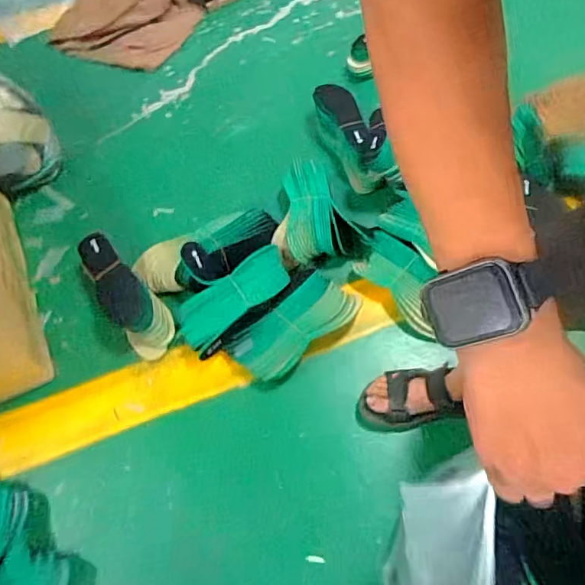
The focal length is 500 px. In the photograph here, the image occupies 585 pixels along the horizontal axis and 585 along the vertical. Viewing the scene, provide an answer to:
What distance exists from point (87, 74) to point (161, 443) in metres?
1.272

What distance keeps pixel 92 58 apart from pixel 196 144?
21.32 inches

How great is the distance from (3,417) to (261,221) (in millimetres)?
695

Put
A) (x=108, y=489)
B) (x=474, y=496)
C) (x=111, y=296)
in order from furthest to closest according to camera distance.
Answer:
(x=111, y=296) > (x=108, y=489) > (x=474, y=496)

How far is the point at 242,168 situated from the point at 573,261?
109.6 centimetres

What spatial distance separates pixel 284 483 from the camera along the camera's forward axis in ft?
3.158

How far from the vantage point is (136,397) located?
1.045m

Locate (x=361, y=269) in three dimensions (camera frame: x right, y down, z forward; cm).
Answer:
(15.7, -5.2, 113.8)

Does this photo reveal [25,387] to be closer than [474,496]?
No

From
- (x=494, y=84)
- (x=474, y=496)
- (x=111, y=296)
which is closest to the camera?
(x=494, y=84)

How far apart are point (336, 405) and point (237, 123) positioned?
899mm

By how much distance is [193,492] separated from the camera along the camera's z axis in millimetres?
974

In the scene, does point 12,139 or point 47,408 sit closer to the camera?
point 47,408

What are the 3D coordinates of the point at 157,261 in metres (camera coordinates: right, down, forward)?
(-0.312, -0.073, 1.158)

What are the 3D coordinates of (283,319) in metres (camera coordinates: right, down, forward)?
(-0.019, 0.055, 1.032)

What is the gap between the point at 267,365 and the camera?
1015 millimetres

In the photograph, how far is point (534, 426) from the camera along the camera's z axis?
267mm

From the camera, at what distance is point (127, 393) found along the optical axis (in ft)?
3.444

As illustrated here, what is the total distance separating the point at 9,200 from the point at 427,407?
1.125m

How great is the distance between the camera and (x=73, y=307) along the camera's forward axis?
3.740ft

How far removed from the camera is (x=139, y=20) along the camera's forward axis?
1694 mm

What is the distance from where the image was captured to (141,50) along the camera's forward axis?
168.4 centimetres

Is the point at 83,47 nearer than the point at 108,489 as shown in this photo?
No
